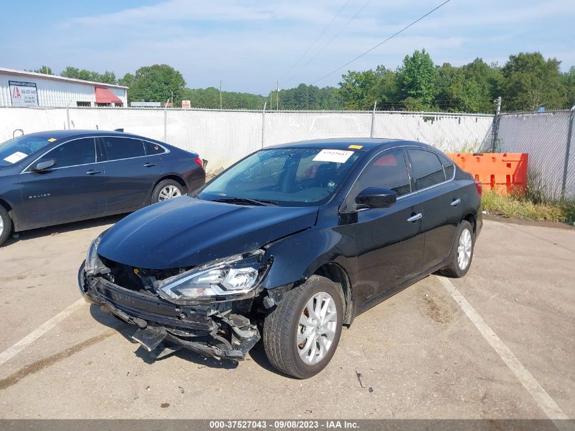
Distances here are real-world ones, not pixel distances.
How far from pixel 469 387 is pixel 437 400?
32cm

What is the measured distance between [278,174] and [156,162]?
459cm

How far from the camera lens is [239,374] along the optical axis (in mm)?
3504

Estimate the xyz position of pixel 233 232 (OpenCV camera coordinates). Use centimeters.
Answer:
(-37, 12, 332)

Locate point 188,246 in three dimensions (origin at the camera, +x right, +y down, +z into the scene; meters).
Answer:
(-0.66, 0.21, 3.23)

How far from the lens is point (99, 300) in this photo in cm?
354

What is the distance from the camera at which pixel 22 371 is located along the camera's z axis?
3.55 m

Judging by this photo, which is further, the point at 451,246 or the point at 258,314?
the point at 451,246

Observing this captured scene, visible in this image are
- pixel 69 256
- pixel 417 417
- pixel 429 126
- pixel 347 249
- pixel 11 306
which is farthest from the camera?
pixel 429 126

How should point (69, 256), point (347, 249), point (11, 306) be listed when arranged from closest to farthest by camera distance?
1. point (347, 249)
2. point (11, 306)
3. point (69, 256)

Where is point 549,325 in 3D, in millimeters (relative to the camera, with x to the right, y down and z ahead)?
(2386, 1004, 4410)

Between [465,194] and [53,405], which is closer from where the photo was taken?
[53,405]

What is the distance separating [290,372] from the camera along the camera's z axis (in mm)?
3301

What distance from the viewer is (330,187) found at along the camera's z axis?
396cm

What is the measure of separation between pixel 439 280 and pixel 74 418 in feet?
13.3

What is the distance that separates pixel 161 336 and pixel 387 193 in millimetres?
1961

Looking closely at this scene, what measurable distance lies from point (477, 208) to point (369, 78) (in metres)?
64.6

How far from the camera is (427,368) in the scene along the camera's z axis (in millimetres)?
3623

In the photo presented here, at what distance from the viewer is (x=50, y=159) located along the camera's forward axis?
23.6 feet

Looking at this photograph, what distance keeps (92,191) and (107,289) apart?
15.1 ft

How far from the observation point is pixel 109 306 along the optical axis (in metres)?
3.44

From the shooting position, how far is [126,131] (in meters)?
15.4

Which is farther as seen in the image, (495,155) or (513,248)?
(495,155)
